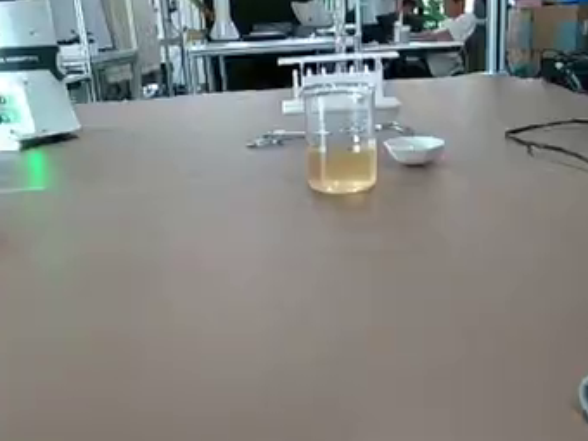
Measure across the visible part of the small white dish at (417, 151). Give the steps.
Actual size ≈ 5.9 cm
Edges: (388, 151), (441, 151)
Size in the image = 441 - 388 = 53 px
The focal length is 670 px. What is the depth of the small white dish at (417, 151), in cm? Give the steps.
Depth = focal length * actual size / size in the image = 670 * 5.9 / 53 = 74.6 cm
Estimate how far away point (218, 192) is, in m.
0.704
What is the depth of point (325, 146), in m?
0.650
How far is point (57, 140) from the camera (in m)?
1.118
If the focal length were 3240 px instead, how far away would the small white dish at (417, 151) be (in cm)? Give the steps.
Depth = focal length * actual size / size in the image = 3240 * 5.9 / 53 = 360.7 cm
